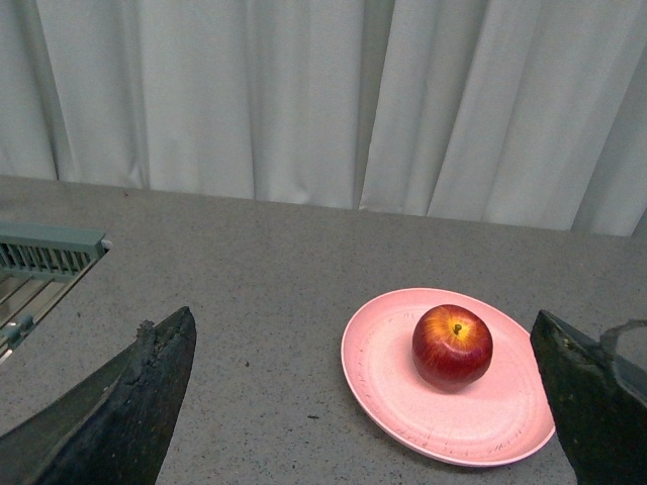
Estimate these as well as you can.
Prompt: Suppose another picture is butted against this photo's right edge. Is the apple nearer that shared border than the opposite edge?
Response: yes

Prompt: If the camera swivels sideways, in which direction, right or left, does the apple get centred before it is lost?
Response: right

